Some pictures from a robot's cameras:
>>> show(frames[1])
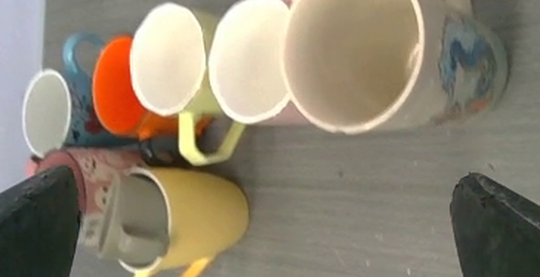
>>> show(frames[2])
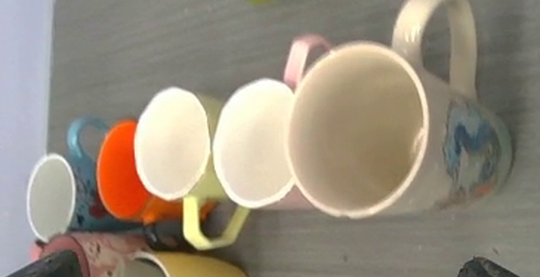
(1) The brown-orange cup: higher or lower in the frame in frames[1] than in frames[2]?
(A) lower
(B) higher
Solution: B
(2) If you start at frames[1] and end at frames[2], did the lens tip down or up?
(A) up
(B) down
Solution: A
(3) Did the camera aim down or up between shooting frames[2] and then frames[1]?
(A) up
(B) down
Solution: B
